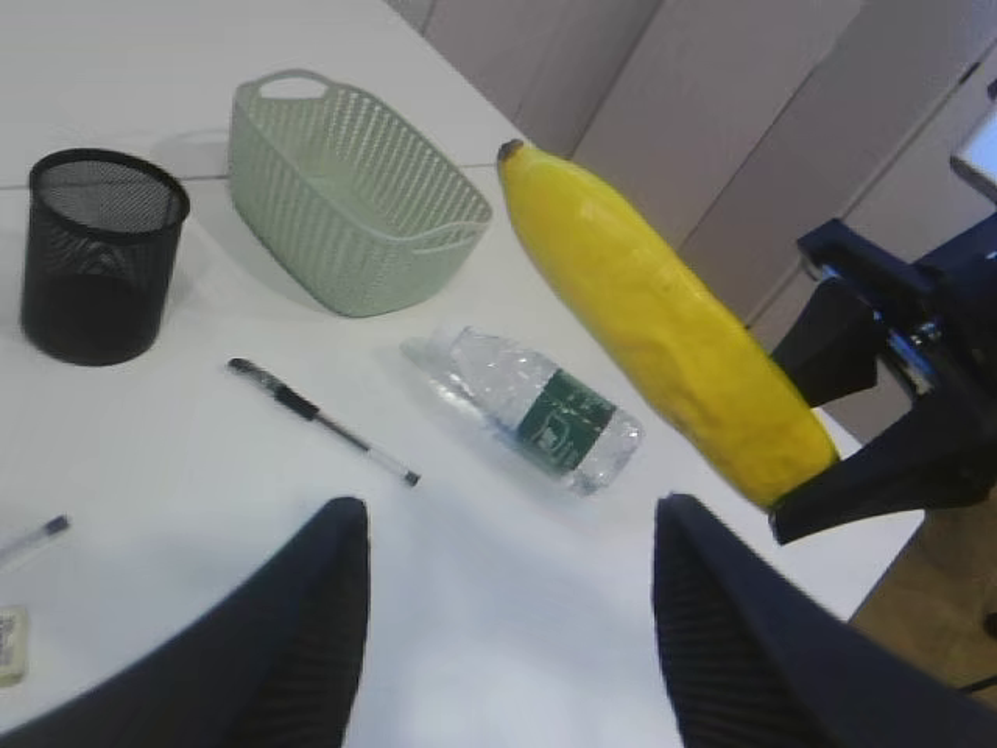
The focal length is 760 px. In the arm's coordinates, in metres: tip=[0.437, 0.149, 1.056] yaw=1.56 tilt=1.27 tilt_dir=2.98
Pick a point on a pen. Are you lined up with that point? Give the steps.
Pen: at (304, 407)
Spot straight below the gripper: below the image
Gap right in the image ~ -0.009 m
Gap up in the image ~ 0.293 m
Image right, in the arm's axes = (cos(yaw), sin(yaw)) = (cos(1.56), sin(1.56)) = (0.011, 1.000)
Image up, in the arm's axes = (-sin(yaw), cos(yaw)) = (-1.000, 0.011)
Move = gap right * image right + gap up * image up = -0.009 * (0.011, 1.000) + 0.293 * (-1.000, 0.011) = (-0.293, -0.006) m
Target = tip + move = (0.437, 0.149) + (-0.293, -0.006) = (0.144, 0.143) m
Distance to move = sqrt((-0.293)**2 + (-0.006)**2) = 0.293 m
Lined up (within 0.02 m)? 0.293 >= 0.02, so no
